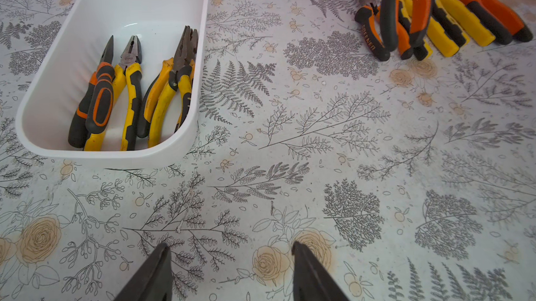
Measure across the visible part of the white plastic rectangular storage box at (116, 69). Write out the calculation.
Real size ~ 17.0 cm
Endpoints: (42, 62), (201, 77)
Size in pixels = sqrt((201 - 42)**2 + (77 - 62)**2) = 160 px
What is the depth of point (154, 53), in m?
0.31
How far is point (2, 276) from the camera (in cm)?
19.6
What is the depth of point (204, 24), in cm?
23.9
